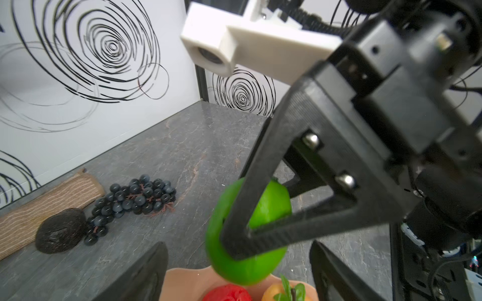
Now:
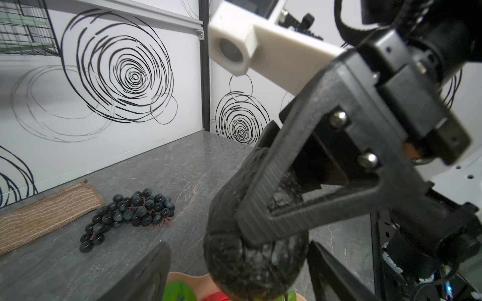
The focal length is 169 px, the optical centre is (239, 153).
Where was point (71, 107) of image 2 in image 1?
[49, 92]
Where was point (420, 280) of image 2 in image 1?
[444, 252]
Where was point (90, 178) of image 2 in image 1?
[89, 166]
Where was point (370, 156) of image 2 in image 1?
moved
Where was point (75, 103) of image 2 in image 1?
[52, 87]
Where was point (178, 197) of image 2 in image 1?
[179, 179]
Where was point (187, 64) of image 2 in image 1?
[172, 23]
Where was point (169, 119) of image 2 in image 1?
[161, 92]
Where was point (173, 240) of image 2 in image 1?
[177, 225]
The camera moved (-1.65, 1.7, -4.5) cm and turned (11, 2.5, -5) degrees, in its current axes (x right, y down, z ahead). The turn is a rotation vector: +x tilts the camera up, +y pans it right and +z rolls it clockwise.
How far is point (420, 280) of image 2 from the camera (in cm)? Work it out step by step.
In image 1: (444, 252)
Lens distortion: small, but non-square pixels can throw off triangulation
Depth ~ 28.0 cm
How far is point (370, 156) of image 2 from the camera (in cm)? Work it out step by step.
In image 1: it moved, so can't triangulate
Depth ~ 7.2 cm
